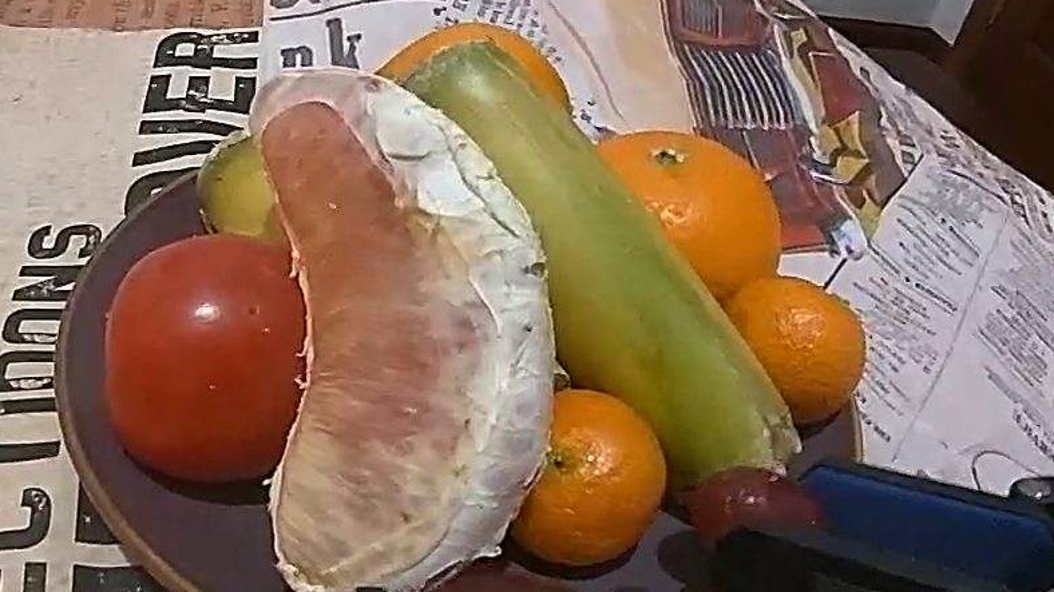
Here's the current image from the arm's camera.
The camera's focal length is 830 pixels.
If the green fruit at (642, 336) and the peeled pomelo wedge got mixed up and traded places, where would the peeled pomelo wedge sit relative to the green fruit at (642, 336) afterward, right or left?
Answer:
right
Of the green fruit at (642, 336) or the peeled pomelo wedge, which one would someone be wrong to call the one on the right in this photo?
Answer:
the peeled pomelo wedge
